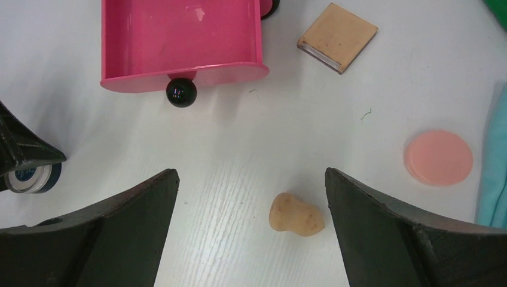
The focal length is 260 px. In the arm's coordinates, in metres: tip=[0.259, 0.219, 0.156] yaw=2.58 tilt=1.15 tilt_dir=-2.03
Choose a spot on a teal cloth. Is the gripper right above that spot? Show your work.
Teal cloth: at (491, 217)
Where the gripper would land: (279, 191)
Offset right in the picture ≈ 0.195 m
Offset up in the picture ≈ -0.027 m
Picture right, in the arm's axes = (cos(yaw), sin(yaw)) = (cos(2.58), sin(2.58)) = (-0.846, 0.533)
Picture up, in the arm's axes = (-sin(yaw), cos(yaw)) = (-0.533, -0.846)
Move = offset right · picture right + offset up · picture up = 0.195 · (-0.846, 0.533) + (-0.027) · (-0.533, -0.846) = (-0.151, 0.127) m
Goal = tip + move = (0.259, 0.219) + (-0.151, 0.127) = (0.108, 0.346) m
Length of the move = √((-0.151)² + 0.127²) = 0.197 m
Lined up (within 0.02 m)? 0.197 ≥ 0.02, so no
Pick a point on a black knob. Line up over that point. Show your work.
Black knob: at (182, 89)
Where the gripper would land: (279, 191)
Offset right in the picture ≈ -0.084 m
Offset up in the picture ≈ 0.094 m
Picture right, in the arm's axes = (cos(yaw), sin(yaw)) = (cos(2.58), sin(2.58)) = (-0.846, 0.533)
Picture up, in the arm's axes = (-sin(yaw), cos(yaw)) = (-0.533, -0.846)
Move = offset right · picture right + offset up · picture up = -0.084 · (-0.846, 0.533) + 0.094 · (-0.533, -0.846) = (0.021, -0.124) m
Goal = tip + move = (0.259, 0.219) + (0.021, -0.124) = (0.280, 0.095) m
Length of the move = √(0.021² + (-0.124)²) = 0.126 m
Lined up already (within 0.02 m)? 0.126 ≥ 0.02, so no
